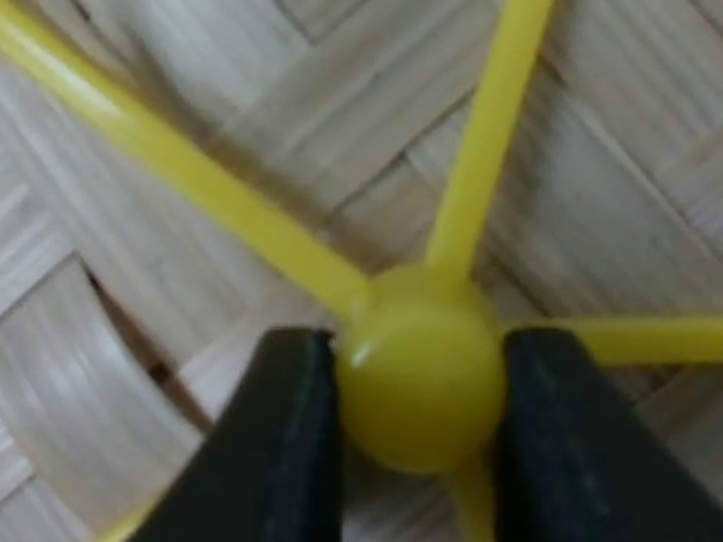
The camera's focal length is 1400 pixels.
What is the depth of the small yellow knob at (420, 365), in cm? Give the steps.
Actual size: about 1.7 cm
Endpoints: (416, 268), (426, 474)
Size in the image = sqrt((426 - 416)^2 + (474 - 268)^2) = 206 px
Depth = focal length * actual size / size in the image = 1400 * 1.7 / 206 = 11.6 cm
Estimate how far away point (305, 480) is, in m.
0.090
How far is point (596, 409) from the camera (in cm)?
9.8
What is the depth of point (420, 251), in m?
0.122
